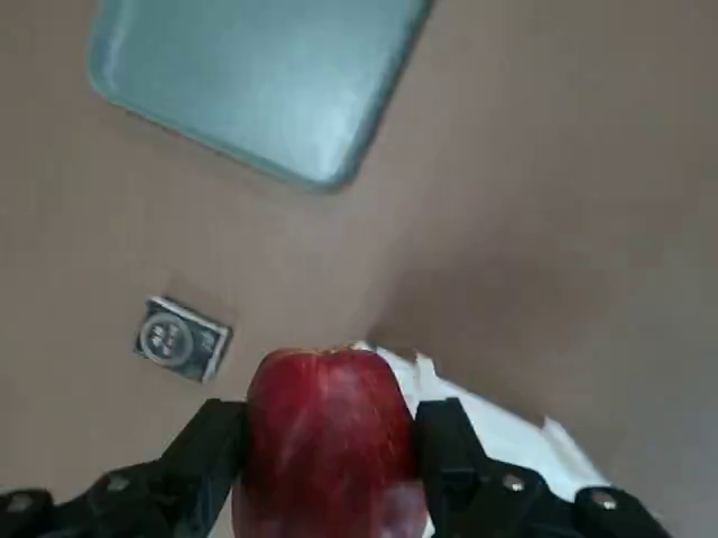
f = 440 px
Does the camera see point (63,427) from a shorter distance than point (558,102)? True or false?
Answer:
False
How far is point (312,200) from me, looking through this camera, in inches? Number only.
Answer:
15.3
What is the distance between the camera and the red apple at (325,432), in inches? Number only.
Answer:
4.7
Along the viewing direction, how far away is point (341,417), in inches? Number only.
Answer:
4.8
